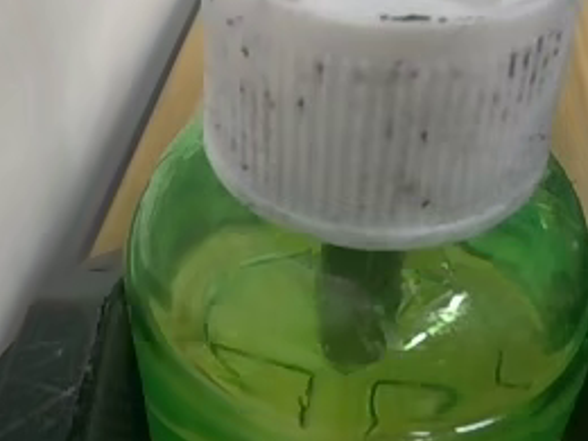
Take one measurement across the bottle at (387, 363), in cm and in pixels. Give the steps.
Real size ≈ 3.9 cm
Edge pixels: (131, 332), (583, 388)
Size in pixels = √((583 − 131)² + (388 − 332)²) = 455 px
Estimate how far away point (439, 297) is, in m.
0.07
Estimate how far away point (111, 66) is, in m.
0.41
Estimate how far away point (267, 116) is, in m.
0.06
